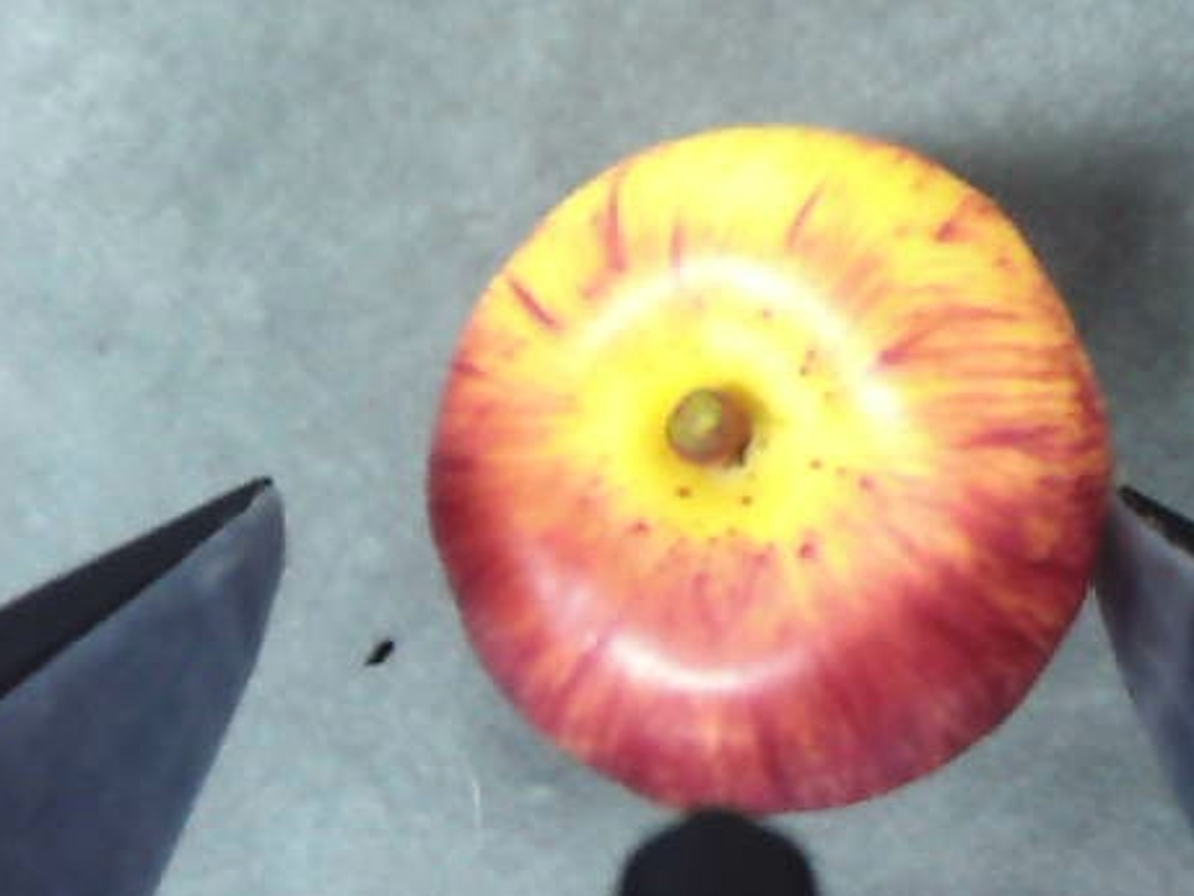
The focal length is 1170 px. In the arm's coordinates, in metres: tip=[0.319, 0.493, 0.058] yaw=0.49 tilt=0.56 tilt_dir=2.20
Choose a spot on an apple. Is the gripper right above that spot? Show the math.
Apple: pixel (767, 466)
Where the gripper would land: (699, 510)
Error right in the picture ≈ 0.008 m
Error up in the picture ≈ 0.005 m
Picture right, in the arm's axes = (cos(yaw), sin(yaw)) = (cos(0.49), sin(0.49)) = (0.882, 0.471)
Picture up, in the arm's axes = (-sin(yaw), cos(yaw)) = (-0.471, 0.882)
Move = error right × picture right + error up × picture up = 0.008 × (0.882, 0.471) + 0.005 × (-0.471, 0.882) = (0.005, 0.008) m
New position = tip + move = (0.319, 0.493) + (0.005, 0.008) = (0.324, 0.501) m
Distance to move = √(0.005² + 0.008²) = 0.009 m
Lined up (within 0.02 m)? 0.009 < 0.02, so yes
